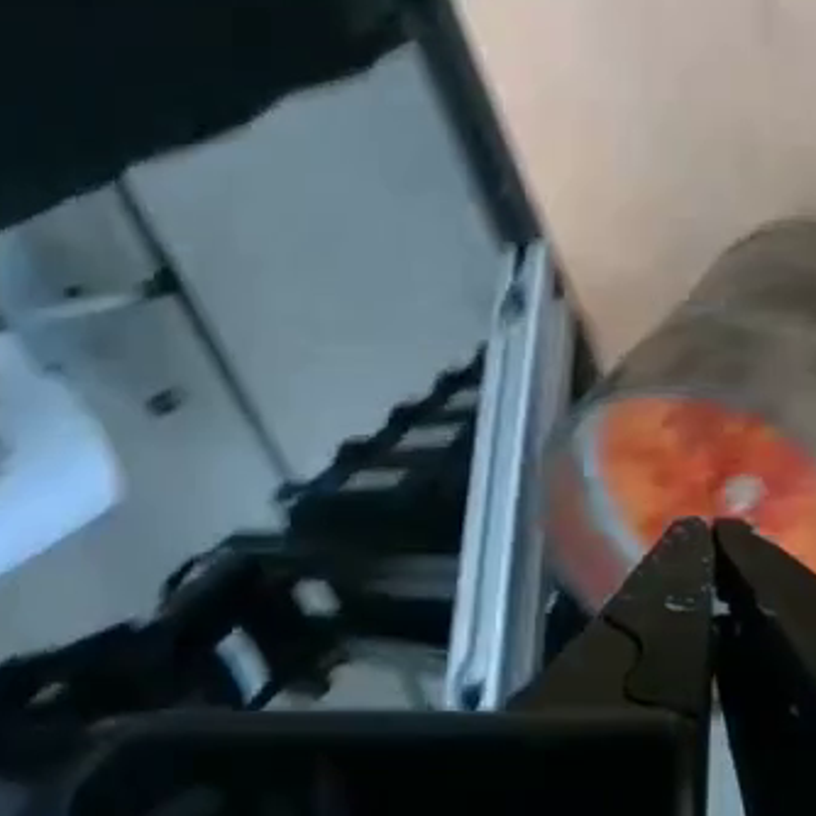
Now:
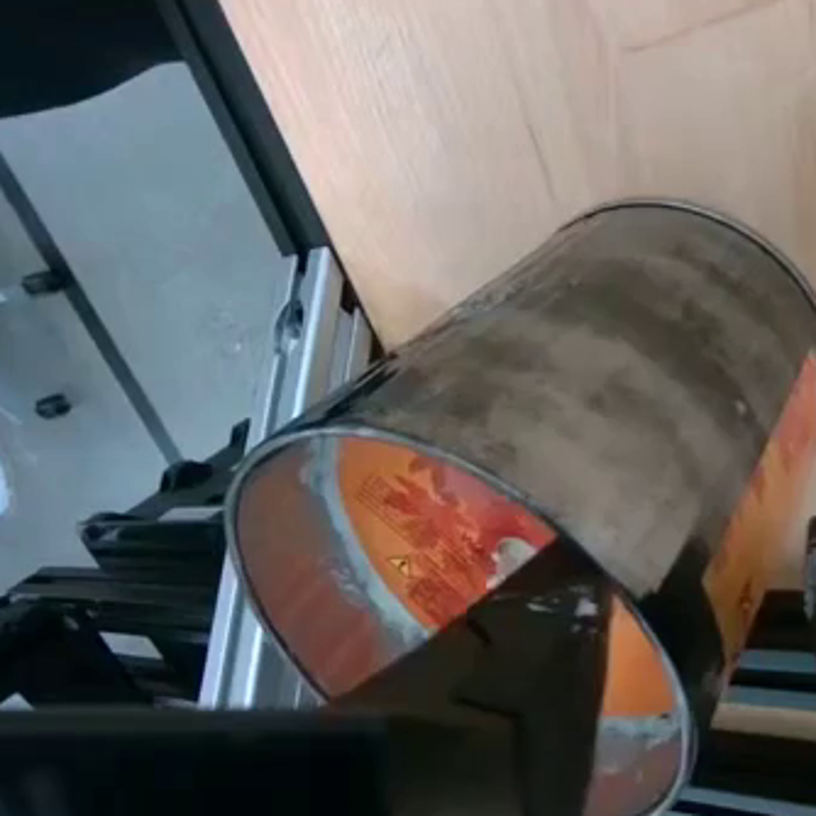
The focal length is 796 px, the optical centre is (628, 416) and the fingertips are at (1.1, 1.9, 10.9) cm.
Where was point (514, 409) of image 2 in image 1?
[767, 375]
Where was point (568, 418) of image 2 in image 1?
[803, 383]
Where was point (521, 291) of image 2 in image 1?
[742, 290]
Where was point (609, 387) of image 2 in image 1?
out of view
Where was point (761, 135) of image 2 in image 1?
out of view
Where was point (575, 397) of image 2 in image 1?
[803, 367]
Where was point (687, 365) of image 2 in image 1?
out of view
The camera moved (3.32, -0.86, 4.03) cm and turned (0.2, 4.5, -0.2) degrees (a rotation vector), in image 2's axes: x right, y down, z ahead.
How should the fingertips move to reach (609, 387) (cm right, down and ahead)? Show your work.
In image 1: out of view, so can't triangulate
Depth ≈ 11.7 cm
Right of the camera = (x - centre x) * depth / focal length = (609 - 628) * 11.7 / 796 = -0.3 cm
Down from the camera = (y - centre y) * depth / focal length = (387 - 416) * 11.7 / 796 = -0.4 cm
Offset = (right, down, depth) - fingertips = (-0.3, -0.4, 11.7) - (1.1, 1.9, 10.9) = (-1.4, -2.3, 0.8) cm
Would the fingertips close on that exact spot? no
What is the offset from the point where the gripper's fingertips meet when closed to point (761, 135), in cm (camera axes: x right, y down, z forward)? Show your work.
In image 1: out of view, so can't triangulate
Depth ≈ 15.4 cm
Right of the camera = (x - centre x) * depth / focal length = (761 - 628) * 15.4 / 796 = 2.6 cm
Down from the camera = (y - centre y) * depth / focal length = (135 - 416) * 15.4 / 796 = -5.4 cm
Offset = (right, down, depth) - fingertips = (2.6, -5.4, 15.4) - (1.1, 1.9, 10.9) = (1.5, -7.3, 4.5) cm
Would the fingertips close on that exact spot? no
